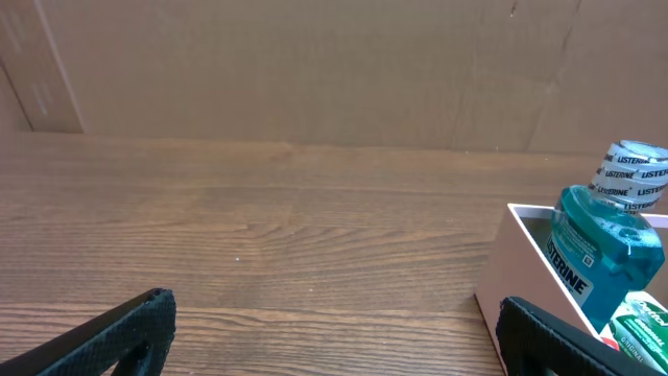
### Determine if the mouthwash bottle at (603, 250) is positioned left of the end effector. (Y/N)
N

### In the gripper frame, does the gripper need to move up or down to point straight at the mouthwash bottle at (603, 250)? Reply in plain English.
In the gripper's own frame, pointing straight at the mouthwash bottle at (603, 250) requires the gripper to move down.

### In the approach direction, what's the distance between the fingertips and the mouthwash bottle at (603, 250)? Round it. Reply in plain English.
Moving straight along its axis, the tool tip reaches the level of the mouthwash bottle at (603, 250) after 9 cm.

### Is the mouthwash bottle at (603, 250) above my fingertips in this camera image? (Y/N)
Y.

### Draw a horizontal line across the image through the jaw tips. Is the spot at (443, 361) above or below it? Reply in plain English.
The spot at (443, 361) appears below the jaw tips in the image.

